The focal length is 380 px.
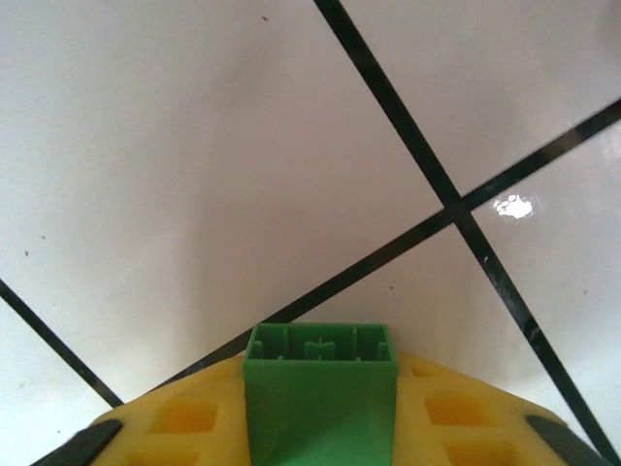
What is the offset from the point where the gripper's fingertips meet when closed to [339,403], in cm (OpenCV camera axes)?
(0.4, -0.1, -1.6)

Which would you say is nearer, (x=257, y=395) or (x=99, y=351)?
(x=257, y=395)

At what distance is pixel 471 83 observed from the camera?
2.84 inches

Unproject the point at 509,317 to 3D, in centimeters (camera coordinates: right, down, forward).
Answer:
(4.6, 1.8, 8.7)

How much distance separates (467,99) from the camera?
0.240 ft

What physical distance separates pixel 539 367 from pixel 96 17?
0.398 feet

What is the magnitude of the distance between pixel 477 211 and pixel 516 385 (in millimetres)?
46

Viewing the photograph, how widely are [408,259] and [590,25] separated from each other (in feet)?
0.176

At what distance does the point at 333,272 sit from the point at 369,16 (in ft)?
0.168

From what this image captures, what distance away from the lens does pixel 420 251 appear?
0.083 m

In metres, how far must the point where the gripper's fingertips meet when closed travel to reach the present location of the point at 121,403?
0.054

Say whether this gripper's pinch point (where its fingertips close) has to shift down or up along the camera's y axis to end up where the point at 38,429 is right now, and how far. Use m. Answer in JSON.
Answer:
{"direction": "down", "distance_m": 0.019}

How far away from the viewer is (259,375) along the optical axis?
7.7 centimetres

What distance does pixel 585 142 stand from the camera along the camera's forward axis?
7.4 centimetres

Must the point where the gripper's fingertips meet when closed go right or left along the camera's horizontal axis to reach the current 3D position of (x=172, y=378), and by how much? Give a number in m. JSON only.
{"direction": "left", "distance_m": 0.037}

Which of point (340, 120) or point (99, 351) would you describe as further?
point (99, 351)

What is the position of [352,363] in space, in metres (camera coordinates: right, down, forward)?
(0.008, 0.025, 0.076)

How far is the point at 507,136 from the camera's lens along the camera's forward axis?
7.5 centimetres

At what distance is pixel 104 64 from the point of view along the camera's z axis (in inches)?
2.96

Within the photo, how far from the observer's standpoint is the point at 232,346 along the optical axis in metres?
0.094

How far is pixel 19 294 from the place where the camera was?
93 millimetres

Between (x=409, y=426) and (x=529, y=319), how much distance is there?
44 mm

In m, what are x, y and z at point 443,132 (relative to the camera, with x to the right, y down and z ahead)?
(0.026, -0.021, 0.075)

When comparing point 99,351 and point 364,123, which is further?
point 99,351
